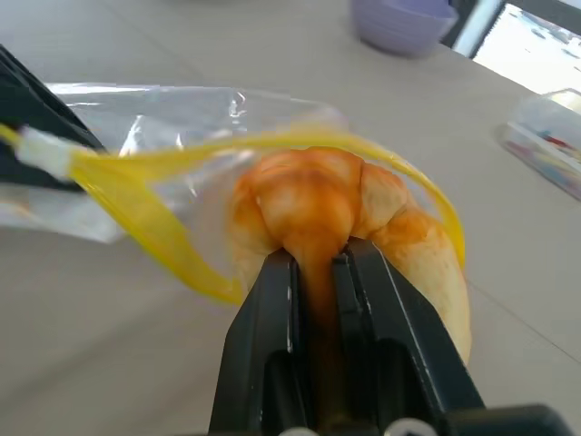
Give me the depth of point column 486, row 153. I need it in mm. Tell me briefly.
Point column 486, row 153 appears at a camera distance of 314 mm.
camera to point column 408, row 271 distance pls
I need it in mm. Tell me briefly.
The depth of point column 408, row 271 is 97 mm.
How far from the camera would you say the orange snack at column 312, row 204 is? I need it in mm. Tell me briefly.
The orange snack at column 312, row 204 is at a depth of 84 mm.
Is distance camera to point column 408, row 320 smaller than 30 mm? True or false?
false
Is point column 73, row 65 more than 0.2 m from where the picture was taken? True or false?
true
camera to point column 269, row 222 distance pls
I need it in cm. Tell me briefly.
Measured from the camera, point column 269, row 222 is 8.7 cm away.
